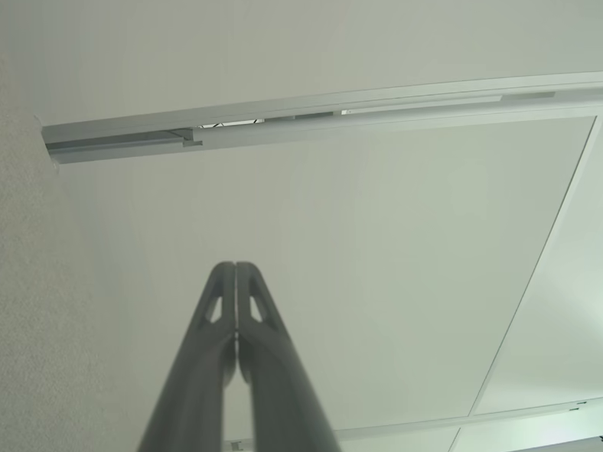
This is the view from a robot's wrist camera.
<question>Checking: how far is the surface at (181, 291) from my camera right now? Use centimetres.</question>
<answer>It's 81.0 centimeters away.</answer>
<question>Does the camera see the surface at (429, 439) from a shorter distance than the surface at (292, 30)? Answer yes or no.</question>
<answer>no</answer>
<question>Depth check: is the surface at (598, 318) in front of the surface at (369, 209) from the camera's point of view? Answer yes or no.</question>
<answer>no</answer>
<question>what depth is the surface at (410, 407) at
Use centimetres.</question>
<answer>It's about 122.4 centimeters away.</answer>
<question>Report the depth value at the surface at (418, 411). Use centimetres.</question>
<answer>The camera is 124.7 centimeters from the surface at (418, 411).</answer>
